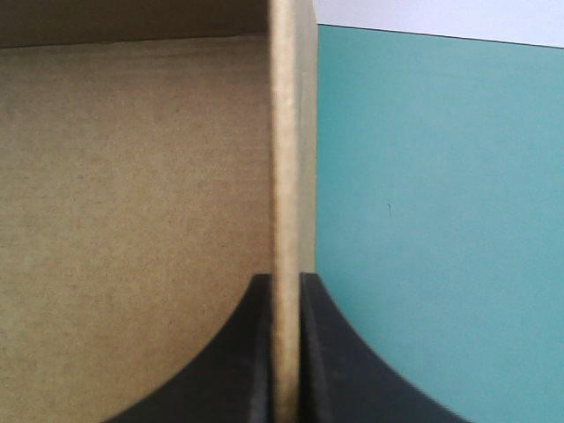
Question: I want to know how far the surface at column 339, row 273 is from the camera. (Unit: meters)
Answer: 0.406m

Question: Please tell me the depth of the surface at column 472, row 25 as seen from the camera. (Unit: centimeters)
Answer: 48.8cm

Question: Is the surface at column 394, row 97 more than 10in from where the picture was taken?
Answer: yes

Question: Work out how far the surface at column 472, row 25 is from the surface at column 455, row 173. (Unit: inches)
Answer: 7.1in

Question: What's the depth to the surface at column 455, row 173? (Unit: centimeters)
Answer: 42.8cm

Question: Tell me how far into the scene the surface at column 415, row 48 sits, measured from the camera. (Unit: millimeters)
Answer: 489mm

